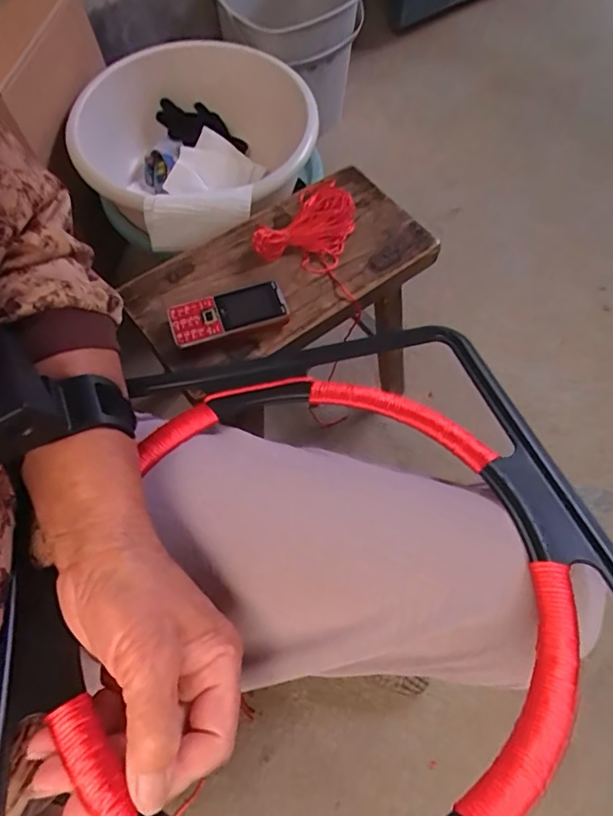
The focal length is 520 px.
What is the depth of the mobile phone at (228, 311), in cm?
58.9
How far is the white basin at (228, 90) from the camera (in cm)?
90.4
